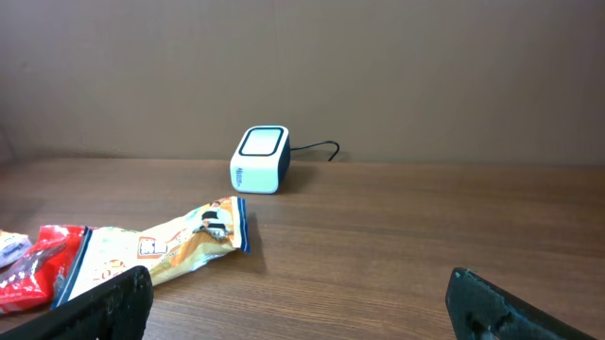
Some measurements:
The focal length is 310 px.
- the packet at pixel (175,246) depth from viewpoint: 35.7 cm
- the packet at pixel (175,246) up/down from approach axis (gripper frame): down: 16.0 cm
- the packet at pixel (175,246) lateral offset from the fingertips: left: 14.6 cm
